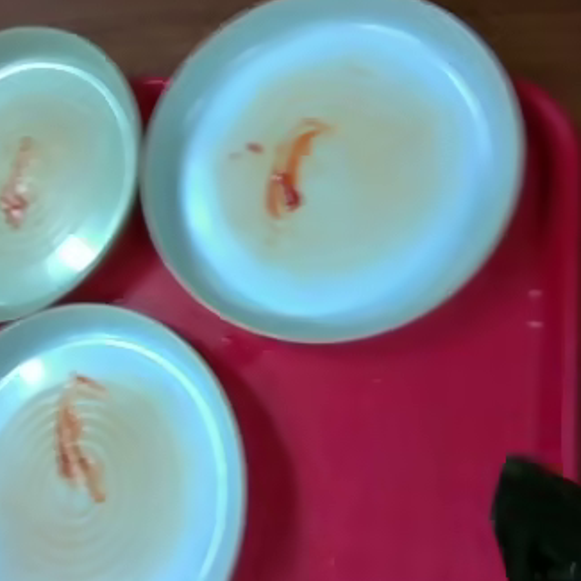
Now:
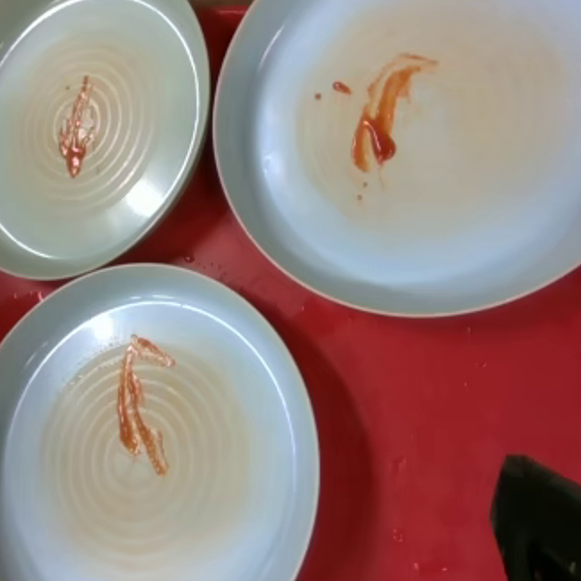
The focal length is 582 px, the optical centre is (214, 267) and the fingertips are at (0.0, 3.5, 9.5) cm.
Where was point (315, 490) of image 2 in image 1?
[243, 505]
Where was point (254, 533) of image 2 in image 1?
[188, 548]
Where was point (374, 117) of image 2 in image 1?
[283, 172]
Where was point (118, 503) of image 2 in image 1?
[59, 532]
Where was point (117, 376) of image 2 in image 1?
[56, 412]
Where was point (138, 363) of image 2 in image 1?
[76, 399]
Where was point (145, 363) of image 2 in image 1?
[83, 399]
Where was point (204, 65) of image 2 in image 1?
[133, 129]
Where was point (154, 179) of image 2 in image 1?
[90, 229]
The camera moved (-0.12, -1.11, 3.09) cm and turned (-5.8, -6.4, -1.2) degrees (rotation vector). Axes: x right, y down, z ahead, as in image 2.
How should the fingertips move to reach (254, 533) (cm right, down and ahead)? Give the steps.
Match in image 1: (188, 548)
Lens distortion: small
With the camera's turn undone = (188, 548) rotated by (5.8, 6.4, 1.2) degrees = (248, 479)
Disparity in y = 479 - 533 = -54 px
Pixels from centre = 479 - 267 = 212 px
Depth = (focal length * move down - pixels from centre * move ahead) / disparity = (582 * (-1.11) - 212 * 3.09) / (-54) = (-646.02 - 655.08) / (-54) = -1301.1 / (-54) = 24.1 cm
Right of the camera = (x - centre x) * depth / focal length = (254 - 214) * 24.1 / 582 = 1.7 cm
Down from the camera = (y - centre y) * depth / focal length = (533 - 267) * 24.1 / 582 = 11.0 cm
Offset = (right, down, depth) - fingertips = (1.7, 11.0, 24.1) - (0.0, 3.5, 9.5) = (1.7, 7.5, 14.6) cm
Between the fingers? no
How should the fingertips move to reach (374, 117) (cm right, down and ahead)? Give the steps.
Match in image 1: (283, 172)
Lens distortion: small
With the camera's turn undone = (283, 172) rotated by (5.8, 6.4, 1.2) degrees = (355, 110)
Disparity in x = 355 - 374 = -19 px
Pixels from centre = 355 - 214 = 141 px
Depth = (focal length * move right - pixels from centre * move ahead) / disparity = (582 * (-0.12) - 141 * 3.09) / (-19) = (-69.84 - 435.69) / (-19) = -505.53 / (-19) = 26.6 cm
Right of the camera = (x - centre x) * depth / focal length = (374 - 214) * 26.6 / 582 = 7.3 cm
Down from the camera = (y - centre y) * depth / focal length = (117 - 267) * 26.6 / 582 = -6.9 cm
Offset = (right, down, depth) - fingertips = (7.3, -6.9, 26.6) - (0.0, 3.5, 9.5) = (7.3, -10.4, 17.1) cm
Between the fingers? no
